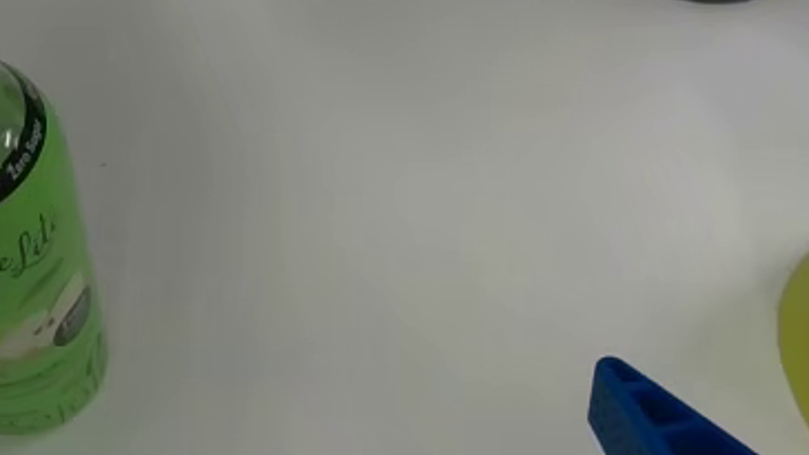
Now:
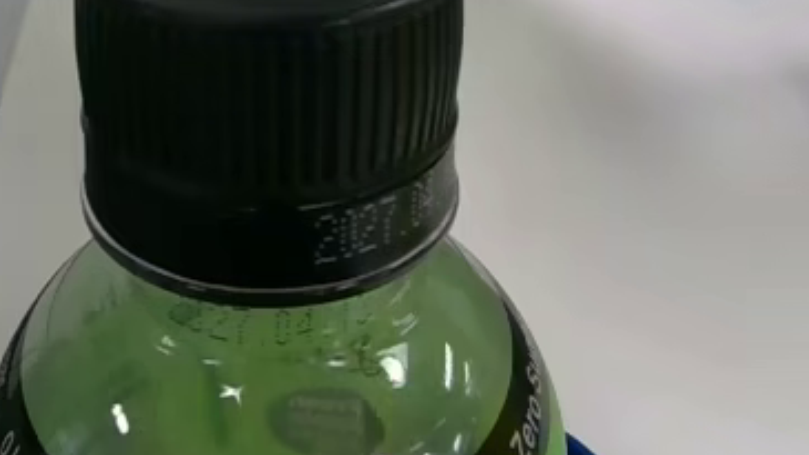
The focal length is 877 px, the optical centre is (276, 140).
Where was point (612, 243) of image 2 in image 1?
out of view
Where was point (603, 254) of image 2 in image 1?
[339, 2]
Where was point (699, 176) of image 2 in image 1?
out of view
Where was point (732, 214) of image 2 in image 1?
out of view
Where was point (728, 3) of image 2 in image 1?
out of view
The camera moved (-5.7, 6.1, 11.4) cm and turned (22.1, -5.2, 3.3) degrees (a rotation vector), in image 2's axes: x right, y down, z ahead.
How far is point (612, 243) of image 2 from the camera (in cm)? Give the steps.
Same point in image 1: out of view, so can't triangulate
Estimated depth ≈ 37.4 cm
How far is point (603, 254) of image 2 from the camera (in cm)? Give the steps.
Same point in image 1: (339, 2)
Lens distortion: small
Without the rotation = (339, 2) rotated by (-22.1, 5.2, -3.3) degrees = (424, 339)
Shift in x = 424 - 603 = -179 px
Pixels from centre = 424 - 276 = 148 px
Depth = (focal length × move right - pixels from centre × move ahead) / shift = (877 × (-5.7) - 148 × 11.4) / (-179) = (-4998.9 - 1687.2) / (-179) = -6686.1 / (-179) = 37.4 cm
